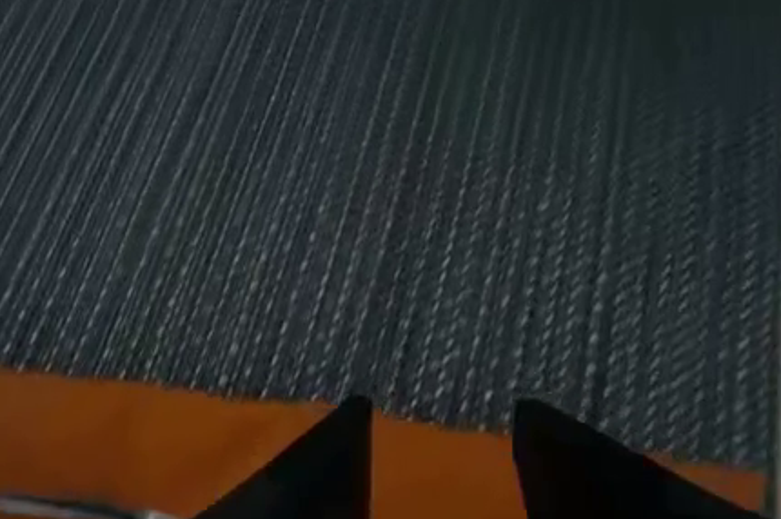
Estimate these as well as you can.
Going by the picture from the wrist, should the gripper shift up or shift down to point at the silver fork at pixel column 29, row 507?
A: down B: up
A
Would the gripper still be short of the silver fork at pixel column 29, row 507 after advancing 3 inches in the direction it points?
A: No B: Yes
A
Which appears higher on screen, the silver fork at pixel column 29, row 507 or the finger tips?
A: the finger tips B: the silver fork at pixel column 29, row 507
A
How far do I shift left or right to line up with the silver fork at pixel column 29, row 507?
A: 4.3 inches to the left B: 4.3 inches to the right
A
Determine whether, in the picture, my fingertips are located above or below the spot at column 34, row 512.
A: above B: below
A
